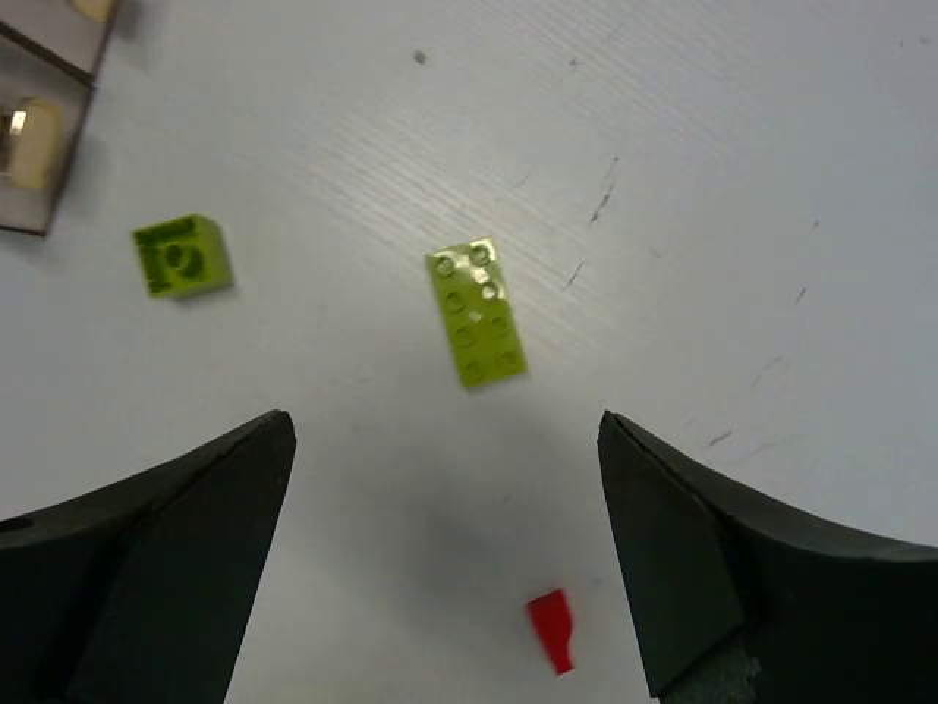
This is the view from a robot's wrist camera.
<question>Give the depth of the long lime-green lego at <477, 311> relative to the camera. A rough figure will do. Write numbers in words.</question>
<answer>two hundred sixty millimetres</answer>
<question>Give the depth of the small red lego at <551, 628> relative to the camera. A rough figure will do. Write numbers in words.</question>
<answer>two hundred seventy-five millimetres</answer>
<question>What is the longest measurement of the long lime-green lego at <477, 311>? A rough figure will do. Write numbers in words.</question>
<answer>sixty-four millimetres</answer>
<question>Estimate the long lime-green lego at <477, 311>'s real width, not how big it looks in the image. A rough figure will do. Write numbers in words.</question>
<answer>thirty-one millimetres</answer>
